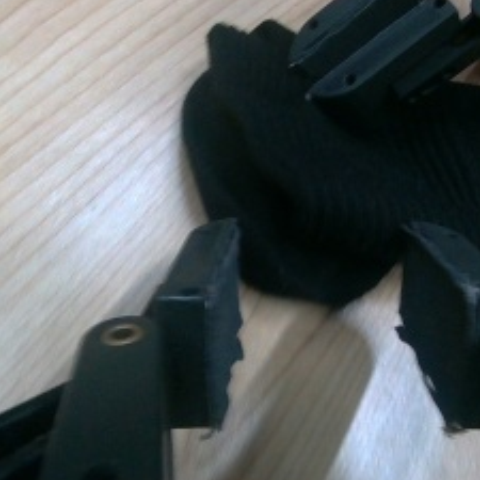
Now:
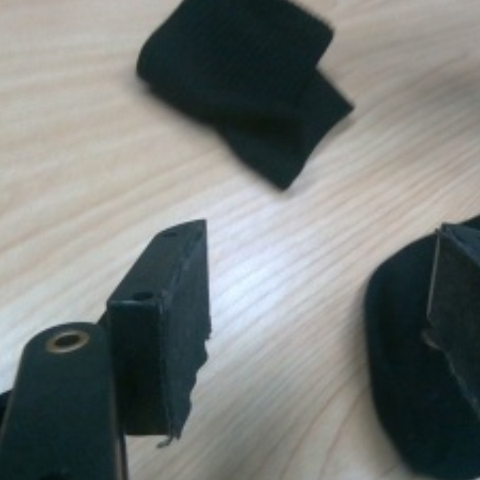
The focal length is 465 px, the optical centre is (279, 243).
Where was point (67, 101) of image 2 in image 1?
out of view
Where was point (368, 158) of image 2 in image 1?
out of view
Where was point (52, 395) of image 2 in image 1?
on the gripper
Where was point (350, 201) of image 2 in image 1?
out of view
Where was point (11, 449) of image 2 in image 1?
on the gripper
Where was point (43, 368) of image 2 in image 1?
on the gripper
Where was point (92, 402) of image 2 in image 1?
on the gripper
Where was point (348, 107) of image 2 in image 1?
out of view
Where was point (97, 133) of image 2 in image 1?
out of view
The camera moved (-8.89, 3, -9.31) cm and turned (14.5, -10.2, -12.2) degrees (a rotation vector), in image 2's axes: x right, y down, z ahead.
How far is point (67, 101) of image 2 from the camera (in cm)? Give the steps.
Match in image 1: out of view, so can't triangulate
Depth by eye ≈ 20.1 cm
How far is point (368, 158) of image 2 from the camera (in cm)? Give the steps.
Match in image 1: out of view, so can't triangulate
Depth by eye ≈ 22.6 cm
